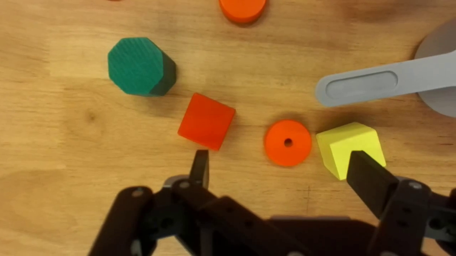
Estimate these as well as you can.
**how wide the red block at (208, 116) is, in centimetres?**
Approximately 3.2cm.

